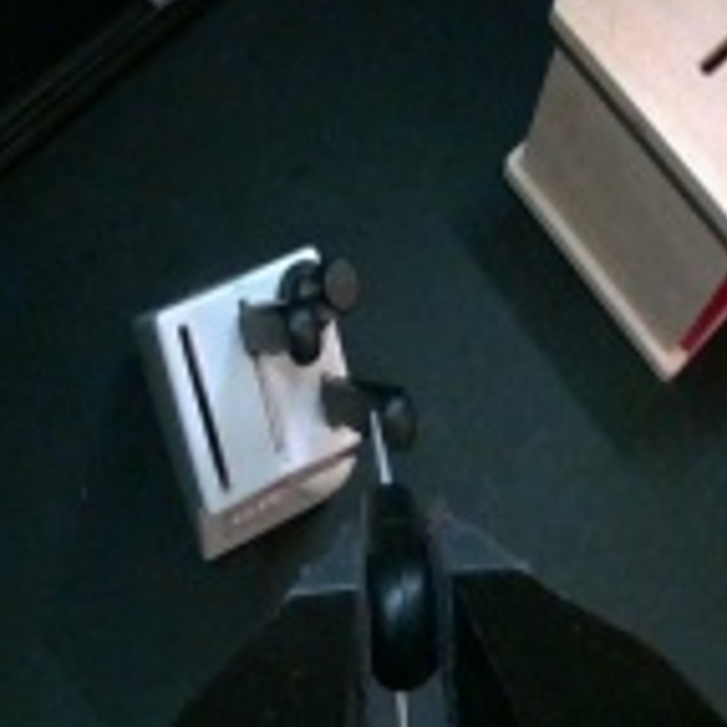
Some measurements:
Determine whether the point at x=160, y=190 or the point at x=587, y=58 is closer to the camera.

The point at x=587, y=58

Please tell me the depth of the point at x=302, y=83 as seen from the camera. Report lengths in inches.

21.2 inches

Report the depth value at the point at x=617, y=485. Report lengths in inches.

17.8 inches

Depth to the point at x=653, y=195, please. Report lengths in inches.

17.0 inches

